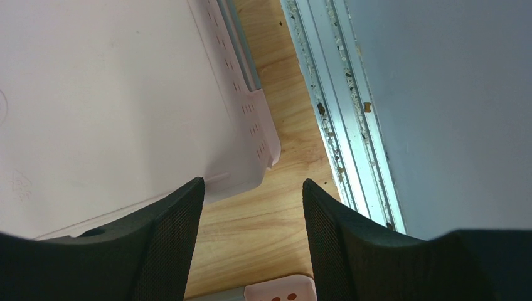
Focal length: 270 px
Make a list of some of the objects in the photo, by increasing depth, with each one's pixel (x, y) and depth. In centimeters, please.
- white plastic part: [108, 108], 14.9 cm
- metal rail: [329, 54], 25.6 cm

